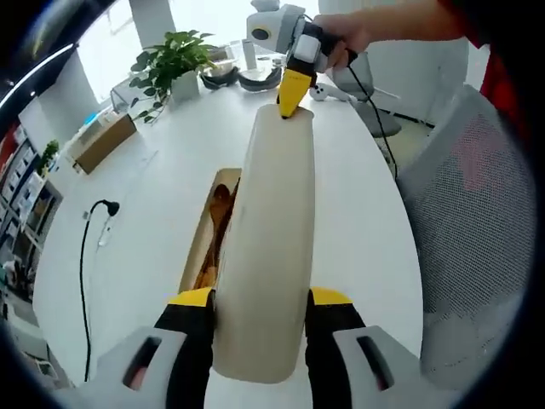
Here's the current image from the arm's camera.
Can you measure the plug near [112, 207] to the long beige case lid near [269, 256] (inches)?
16.0 inches.
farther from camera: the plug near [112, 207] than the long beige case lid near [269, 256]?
Yes.
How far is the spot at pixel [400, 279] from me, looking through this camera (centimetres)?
18.4 centimetres.
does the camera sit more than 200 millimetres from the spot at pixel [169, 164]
Yes.
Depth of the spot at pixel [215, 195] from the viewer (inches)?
10.9 inches.
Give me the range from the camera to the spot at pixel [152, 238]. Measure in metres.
0.264 metres.
